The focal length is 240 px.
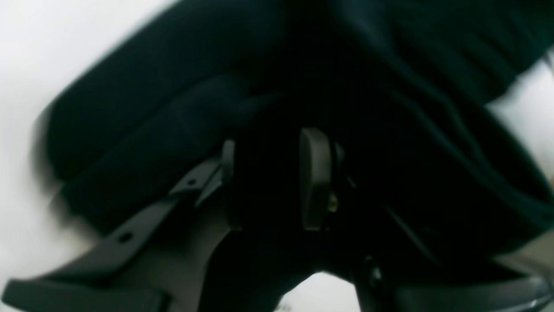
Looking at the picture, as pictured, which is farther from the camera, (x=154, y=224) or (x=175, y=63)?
(x=175, y=63)

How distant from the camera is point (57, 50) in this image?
125 mm

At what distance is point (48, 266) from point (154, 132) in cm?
11.6

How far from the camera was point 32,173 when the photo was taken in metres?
0.132

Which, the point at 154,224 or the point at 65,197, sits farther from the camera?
the point at 65,197

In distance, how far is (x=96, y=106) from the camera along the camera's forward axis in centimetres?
12.2

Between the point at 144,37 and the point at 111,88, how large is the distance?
1.24 inches

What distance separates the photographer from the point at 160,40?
0.388ft

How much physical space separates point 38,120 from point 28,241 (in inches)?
3.10

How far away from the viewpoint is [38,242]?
14.4 cm

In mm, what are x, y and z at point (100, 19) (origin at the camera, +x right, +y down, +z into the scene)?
(-97, -74, 124)

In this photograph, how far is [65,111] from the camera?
123mm

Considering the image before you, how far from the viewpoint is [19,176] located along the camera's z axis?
0.135 meters

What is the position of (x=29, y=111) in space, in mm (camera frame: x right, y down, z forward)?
(-142, -26, 129)

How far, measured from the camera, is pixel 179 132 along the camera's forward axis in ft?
0.414

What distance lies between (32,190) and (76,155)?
0.042 metres

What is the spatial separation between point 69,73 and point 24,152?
53mm

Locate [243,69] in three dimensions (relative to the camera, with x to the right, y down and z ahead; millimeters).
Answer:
(-20, -48, 126)

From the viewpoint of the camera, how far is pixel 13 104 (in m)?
0.130

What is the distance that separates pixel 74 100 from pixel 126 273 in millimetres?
118

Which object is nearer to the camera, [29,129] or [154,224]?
[154,224]
